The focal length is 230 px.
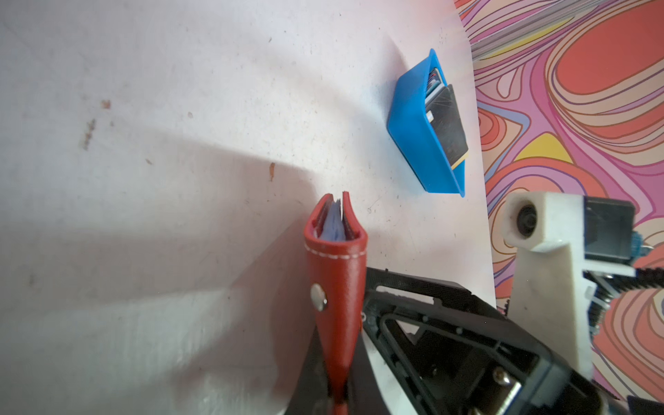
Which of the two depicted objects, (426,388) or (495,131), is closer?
(426,388)

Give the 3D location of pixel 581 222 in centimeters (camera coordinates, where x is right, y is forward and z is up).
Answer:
(12.5, 11.7, -0.9)

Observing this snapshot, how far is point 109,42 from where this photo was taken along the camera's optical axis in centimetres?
7.9

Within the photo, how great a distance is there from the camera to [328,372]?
0.067 meters

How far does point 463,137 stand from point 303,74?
19.5 cm

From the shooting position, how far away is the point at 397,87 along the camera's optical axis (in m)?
0.249

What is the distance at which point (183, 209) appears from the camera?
0.299ft

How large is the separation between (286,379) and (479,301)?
0.128 meters

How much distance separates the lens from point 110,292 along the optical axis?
7.5 cm

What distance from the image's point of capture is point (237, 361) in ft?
0.336

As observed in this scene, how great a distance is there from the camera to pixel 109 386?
0.073 m

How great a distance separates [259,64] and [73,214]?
9.8cm

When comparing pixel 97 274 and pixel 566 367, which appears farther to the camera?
pixel 566 367

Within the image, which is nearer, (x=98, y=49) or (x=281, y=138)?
(x=98, y=49)

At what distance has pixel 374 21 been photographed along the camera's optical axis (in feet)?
0.754

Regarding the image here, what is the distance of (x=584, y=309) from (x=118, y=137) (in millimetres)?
210

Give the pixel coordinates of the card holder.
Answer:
(335, 273)

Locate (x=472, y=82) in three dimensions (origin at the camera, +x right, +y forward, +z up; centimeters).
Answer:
(38.6, 64.6, 31.7)
